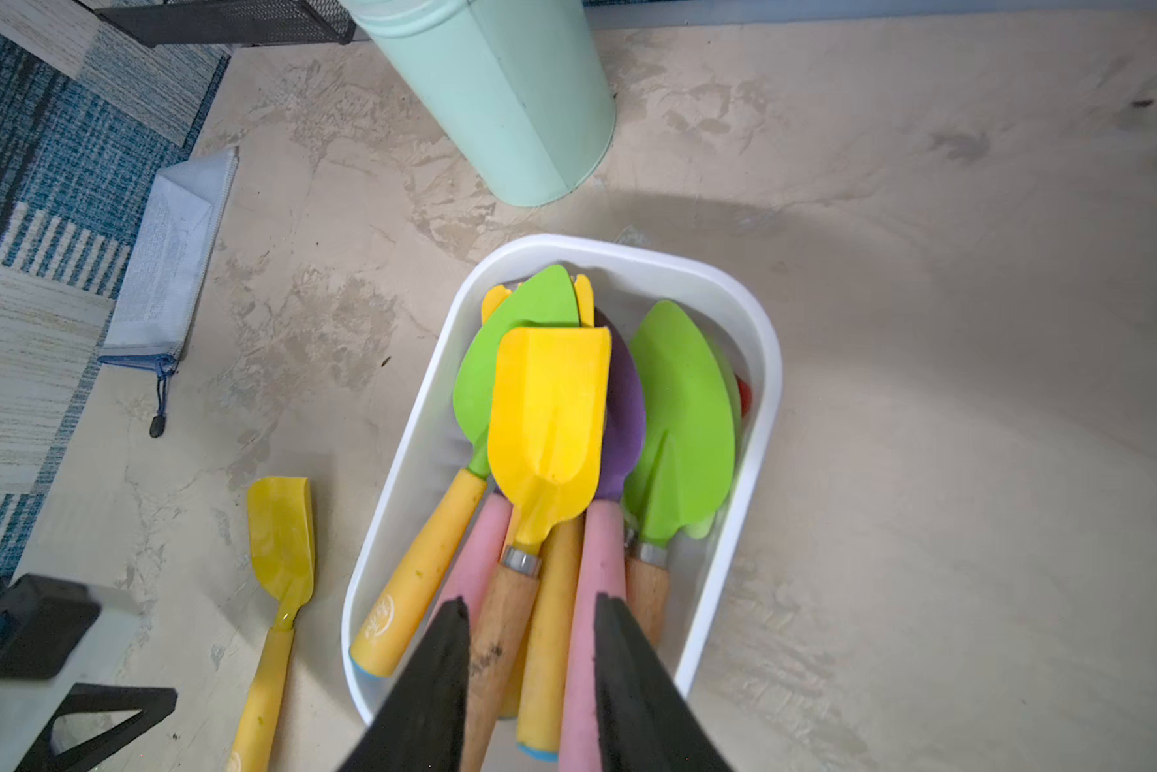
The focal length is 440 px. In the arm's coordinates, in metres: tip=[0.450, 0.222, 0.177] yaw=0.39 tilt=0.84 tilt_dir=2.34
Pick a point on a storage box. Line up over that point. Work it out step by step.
Storage box: pixel (772, 368)
Going straight down, the gripper lands at: (629, 575)
Offset right in the picture ≈ 0.065 m
Offset up in the picture ≈ 0.075 m
Picture right, in the arm's axes = (cos(yaw), sin(yaw)) = (cos(0.39), sin(0.39)) = (0.925, 0.380)
Picture up, in the arm's axes = (-sin(yaw), cos(yaw)) = (-0.380, 0.925)
Move = offset right × picture right + offset up × picture up = 0.065 × (0.925, 0.380) + 0.075 × (-0.380, 0.925) = (0.032, 0.094) m
New position = tip + move = (0.450, 0.222) + (0.032, 0.094) = (0.482, 0.316) m
Distance to move = √(0.032² + 0.094²) = 0.099 m
Lined up before moving (within 0.02 m)? 0.099 ≥ 0.02, so no
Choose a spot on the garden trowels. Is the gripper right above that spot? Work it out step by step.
Garden trowels: pixel (550, 423)
Going straight down, the gripper lands at: (629, 575)
Offset right in the picture ≈ -0.033 m
Offset up in the picture ≈ 0.064 m
Picture right, in the arm's axes = (cos(yaw), sin(yaw)) = (cos(0.39), sin(0.39)) = (0.925, 0.380)
Picture up, in the arm's axes = (-sin(yaw), cos(yaw)) = (-0.380, 0.925)
Move = offset right × picture right + offset up × picture up = -0.033 × (0.925, 0.380) + 0.064 × (-0.380, 0.925) = (-0.055, 0.047) m
New position = tip + move = (0.450, 0.222) + (-0.055, 0.047) = (0.395, 0.269) m
Distance to move = √((-0.055)² + 0.047²) = 0.072 m
Lined up (within 0.02 m)? 0.072 ≥ 0.02, so no
